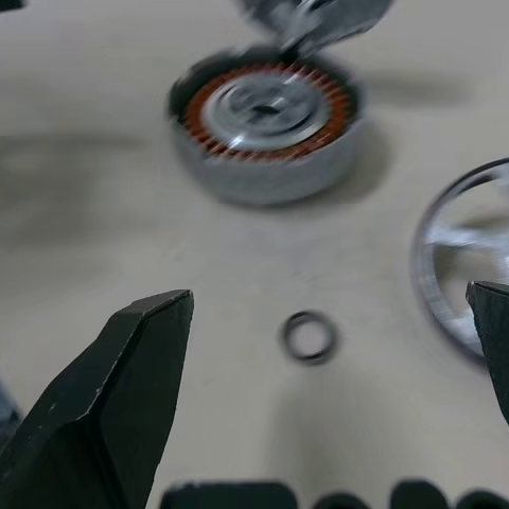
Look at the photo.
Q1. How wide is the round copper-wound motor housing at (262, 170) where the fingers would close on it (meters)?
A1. 0.083 meters

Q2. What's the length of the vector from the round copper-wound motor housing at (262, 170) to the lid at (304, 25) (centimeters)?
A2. 7.4 centimeters

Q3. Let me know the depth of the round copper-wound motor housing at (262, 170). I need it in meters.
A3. 0.171 meters

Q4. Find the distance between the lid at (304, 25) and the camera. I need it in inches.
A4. 7.4 inches

